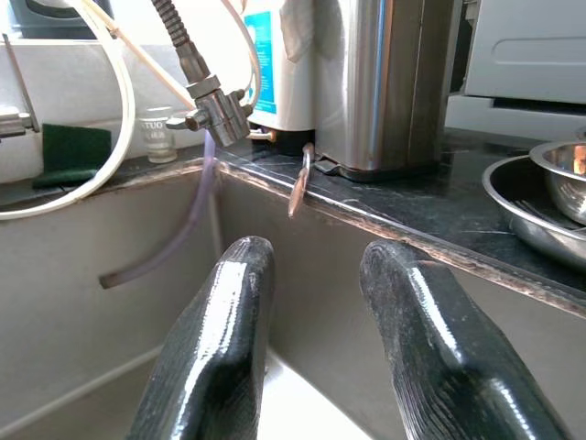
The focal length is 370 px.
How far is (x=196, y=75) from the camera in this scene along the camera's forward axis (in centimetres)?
27.2

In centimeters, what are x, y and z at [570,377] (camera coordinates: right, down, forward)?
(15.2, 8.8, 20.3)

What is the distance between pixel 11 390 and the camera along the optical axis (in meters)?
0.37

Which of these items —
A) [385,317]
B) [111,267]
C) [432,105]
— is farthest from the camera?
[111,267]

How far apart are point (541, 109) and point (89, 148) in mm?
598

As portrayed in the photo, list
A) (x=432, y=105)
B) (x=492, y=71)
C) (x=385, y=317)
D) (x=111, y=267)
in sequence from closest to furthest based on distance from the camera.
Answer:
(x=385, y=317) → (x=432, y=105) → (x=111, y=267) → (x=492, y=71)

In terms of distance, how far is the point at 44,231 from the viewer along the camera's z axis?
347 mm

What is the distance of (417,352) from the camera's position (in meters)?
0.07

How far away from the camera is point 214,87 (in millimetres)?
282

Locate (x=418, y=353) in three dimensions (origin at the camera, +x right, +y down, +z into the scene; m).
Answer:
(0.022, 0.024, 0.065)

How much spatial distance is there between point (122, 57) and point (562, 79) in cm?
55.9

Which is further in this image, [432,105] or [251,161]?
[251,161]

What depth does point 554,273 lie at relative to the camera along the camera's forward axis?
0.675 ft

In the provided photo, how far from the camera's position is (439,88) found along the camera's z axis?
0.34 metres

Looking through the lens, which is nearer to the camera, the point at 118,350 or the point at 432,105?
the point at 432,105

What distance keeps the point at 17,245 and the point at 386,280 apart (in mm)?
374

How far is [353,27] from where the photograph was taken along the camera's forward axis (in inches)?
12.18

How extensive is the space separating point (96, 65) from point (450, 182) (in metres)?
0.38

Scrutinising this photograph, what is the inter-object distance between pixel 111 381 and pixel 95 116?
0.991 feet

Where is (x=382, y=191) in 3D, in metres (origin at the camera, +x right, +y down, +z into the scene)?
(0.076, -0.024, 0.327)

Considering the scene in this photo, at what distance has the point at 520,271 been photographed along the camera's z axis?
0.21 meters

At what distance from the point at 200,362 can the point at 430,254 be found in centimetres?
22.0

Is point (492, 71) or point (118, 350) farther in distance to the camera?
point (492, 71)
